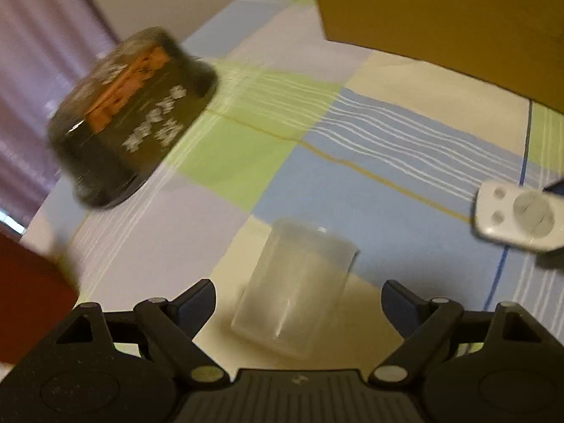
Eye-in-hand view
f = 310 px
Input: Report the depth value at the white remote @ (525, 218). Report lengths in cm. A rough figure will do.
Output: Approximately 16 cm.
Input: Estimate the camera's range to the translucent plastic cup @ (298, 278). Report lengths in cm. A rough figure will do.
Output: Approximately 20 cm.
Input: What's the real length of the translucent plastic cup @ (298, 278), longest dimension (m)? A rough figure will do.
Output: Approximately 0.08 m.
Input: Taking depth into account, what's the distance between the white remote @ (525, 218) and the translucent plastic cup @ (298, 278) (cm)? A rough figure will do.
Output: Approximately 15 cm.
